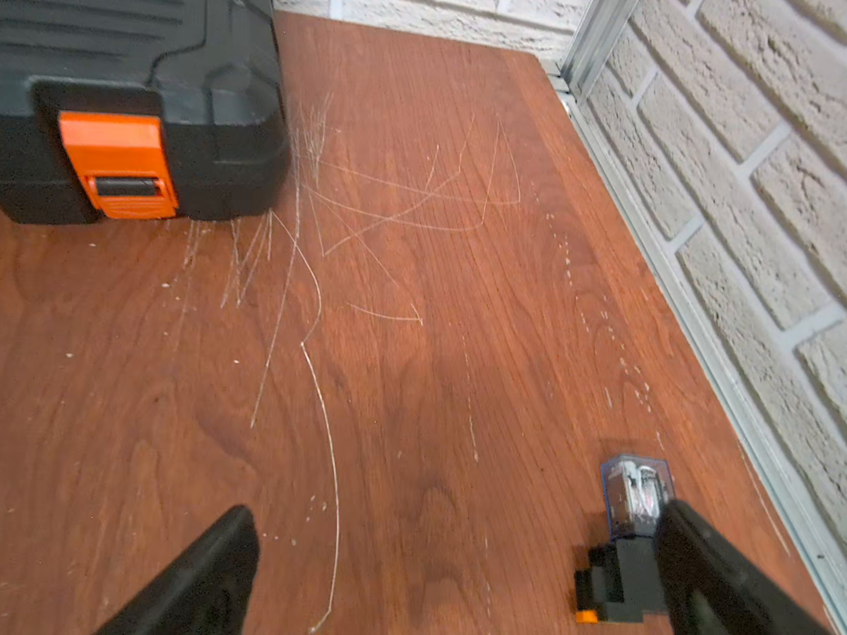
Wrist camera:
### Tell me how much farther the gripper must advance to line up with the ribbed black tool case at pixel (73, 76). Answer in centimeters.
12.5 cm.

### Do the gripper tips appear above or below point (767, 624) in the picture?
Above.

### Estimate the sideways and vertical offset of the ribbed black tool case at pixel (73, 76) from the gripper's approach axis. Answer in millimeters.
Left by 155 mm and up by 78 mm.

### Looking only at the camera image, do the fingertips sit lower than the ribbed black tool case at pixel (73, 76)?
Yes.

